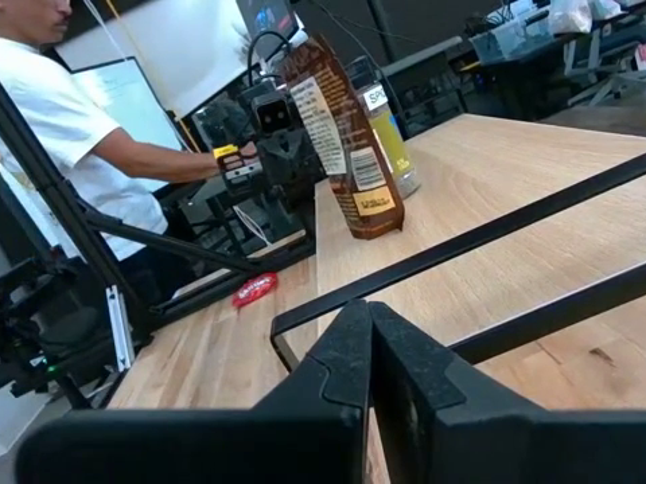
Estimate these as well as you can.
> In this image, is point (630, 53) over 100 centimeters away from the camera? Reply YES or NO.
YES
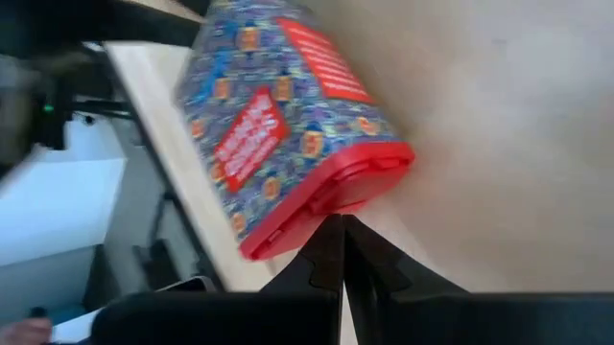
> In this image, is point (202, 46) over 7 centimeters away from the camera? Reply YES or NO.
YES
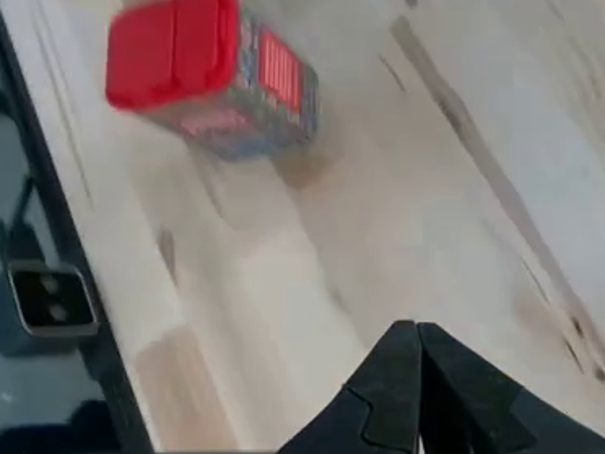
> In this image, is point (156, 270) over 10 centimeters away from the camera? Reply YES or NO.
YES
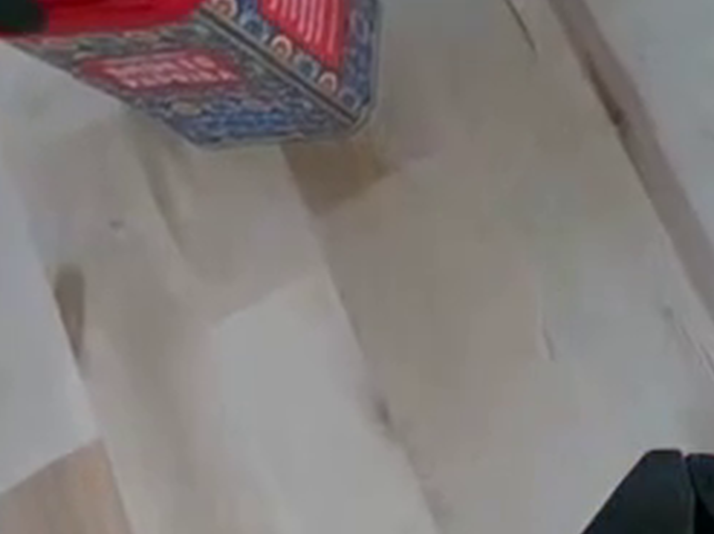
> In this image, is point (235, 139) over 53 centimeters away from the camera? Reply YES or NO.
NO
